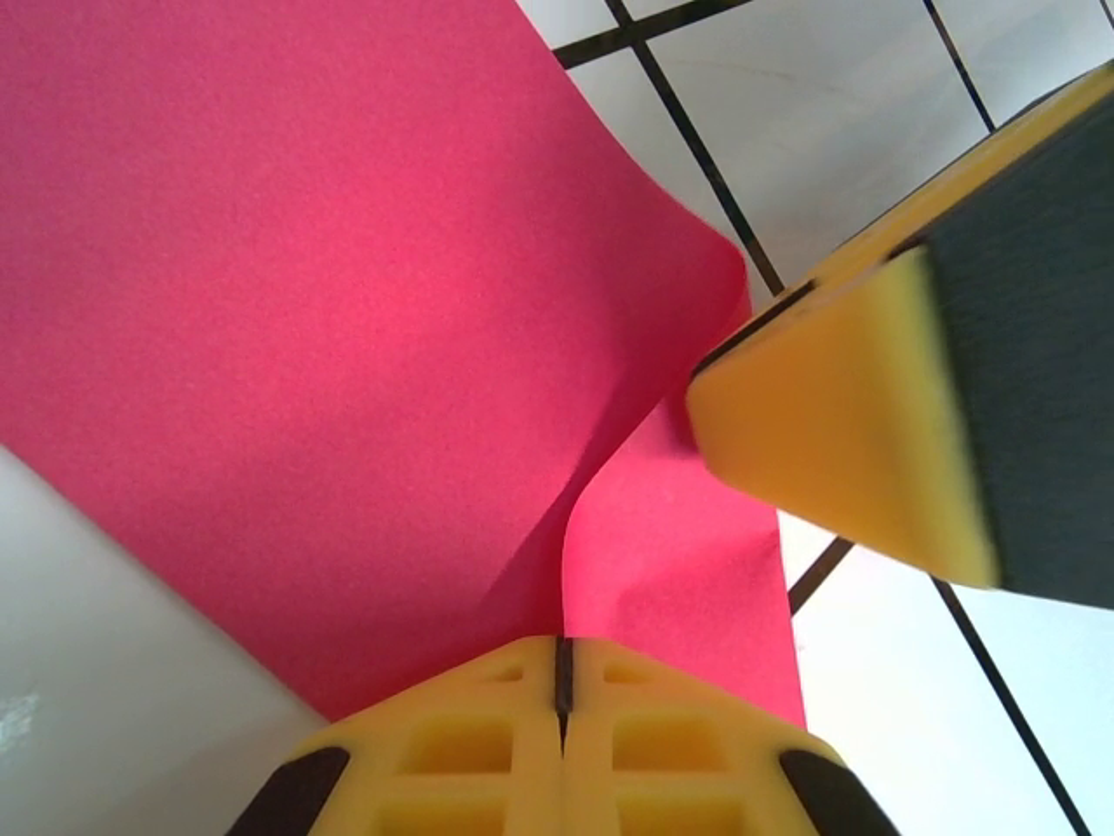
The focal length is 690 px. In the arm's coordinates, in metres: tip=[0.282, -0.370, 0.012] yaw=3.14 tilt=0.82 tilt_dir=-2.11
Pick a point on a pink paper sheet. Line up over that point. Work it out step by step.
Pink paper sheet: at (350, 296)
Spot straight below the gripper: (549, 669)
Gap right in the image ≈ -0.031 m
Gap up in the image ≈ 0.050 m
Image right, in the arm's axes = (cos(yaw), sin(yaw)) = (cos(3.14), sin(3.14)) = (-1.000, 0.002)
Image up, in the arm's axes = (-sin(yaw), cos(yaw)) = (-0.002, -1.000)
Move = gap right · image right + gap up · image up = -0.031 · (-1.000, 0.002) + 0.050 · (-0.002, -1.000) = (0.031, -0.050) m
New position = tip + move = (0.282, -0.370) + (0.031, -0.050) = (0.313, -0.420) m
Length of the move = √(0.031² + (-0.050)²) = 0.059 m
Lined up before the move (within 0.02 m)? 0.059 ≥ 0.02, so no
